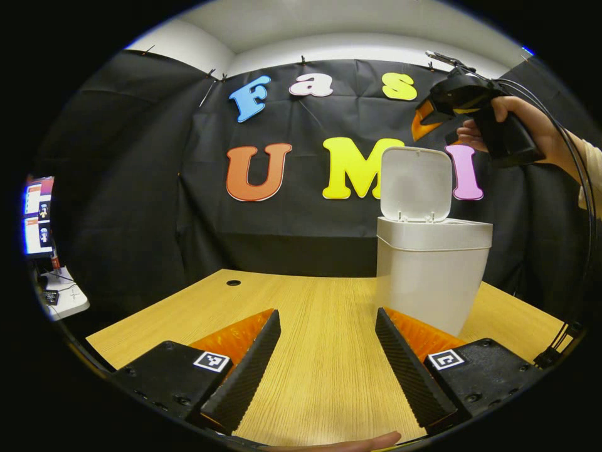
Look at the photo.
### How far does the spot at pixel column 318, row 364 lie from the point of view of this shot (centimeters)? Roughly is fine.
25

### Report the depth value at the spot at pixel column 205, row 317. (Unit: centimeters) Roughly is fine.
37

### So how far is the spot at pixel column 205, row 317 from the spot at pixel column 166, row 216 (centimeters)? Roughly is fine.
54

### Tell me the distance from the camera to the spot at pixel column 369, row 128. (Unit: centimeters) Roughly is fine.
70

